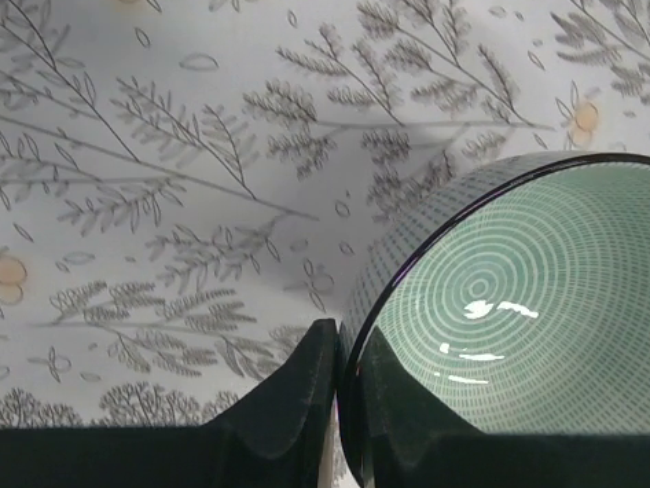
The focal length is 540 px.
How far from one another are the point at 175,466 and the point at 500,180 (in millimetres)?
108

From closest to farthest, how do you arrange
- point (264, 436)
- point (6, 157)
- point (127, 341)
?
1. point (264, 436)
2. point (6, 157)
3. point (127, 341)

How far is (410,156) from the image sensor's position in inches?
7.93

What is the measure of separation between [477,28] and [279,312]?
127mm

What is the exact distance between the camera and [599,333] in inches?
6.55

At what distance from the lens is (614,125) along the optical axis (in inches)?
8.57

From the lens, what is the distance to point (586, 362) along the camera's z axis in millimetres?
168

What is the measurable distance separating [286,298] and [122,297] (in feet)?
0.190

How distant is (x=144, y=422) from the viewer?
204 millimetres

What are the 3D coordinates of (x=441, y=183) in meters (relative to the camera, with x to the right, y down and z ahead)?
(0.045, -0.023, 0.207)

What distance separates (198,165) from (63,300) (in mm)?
65

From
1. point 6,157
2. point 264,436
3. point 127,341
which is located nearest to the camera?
point 264,436

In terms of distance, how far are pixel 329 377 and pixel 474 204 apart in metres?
0.050

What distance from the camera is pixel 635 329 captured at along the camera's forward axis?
15.9 cm

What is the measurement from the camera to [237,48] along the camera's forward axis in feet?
0.589

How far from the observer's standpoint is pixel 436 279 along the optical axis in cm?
16.6

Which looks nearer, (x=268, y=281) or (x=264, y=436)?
(x=264, y=436)

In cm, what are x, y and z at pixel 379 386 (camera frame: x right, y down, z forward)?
(1.0, 2.6, 9.5)

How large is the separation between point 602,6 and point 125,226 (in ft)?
0.636

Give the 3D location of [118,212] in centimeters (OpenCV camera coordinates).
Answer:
(-6.9, -1.0, 18.4)

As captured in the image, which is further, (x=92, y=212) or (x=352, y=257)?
(x=352, y=257)

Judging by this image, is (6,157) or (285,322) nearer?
(6,157)

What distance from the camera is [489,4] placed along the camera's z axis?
0.194 m
